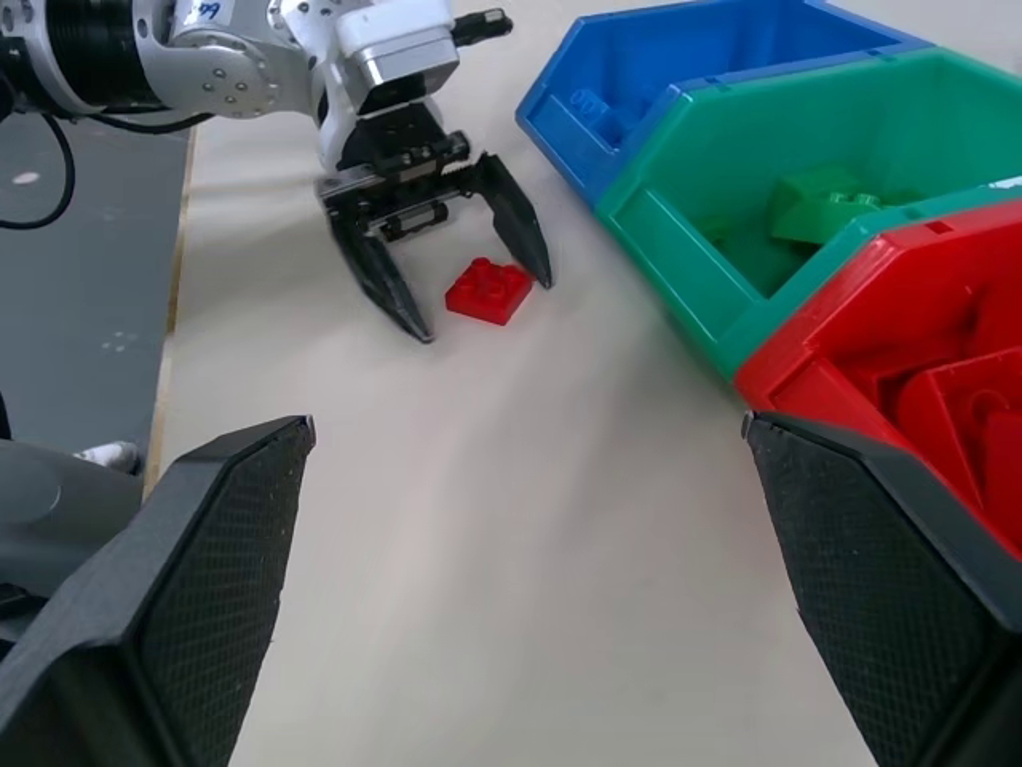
The green block near column 923, row 120, when compared with the blue block near column 618, row 71 in the photo, sits on the right.
In the frame, the green block near column 923, row 120 relative to the small red block near column 487, row 294 is on the right.
Along the image's vertical axis, the small red block near column 487, row 294 is displaced from the blue block near column 618, row 71 in this direction: down.
The way the green block near column 923, row 120 must go, vertically in the frame, to land at the small red block near column 487, row 294 is down.
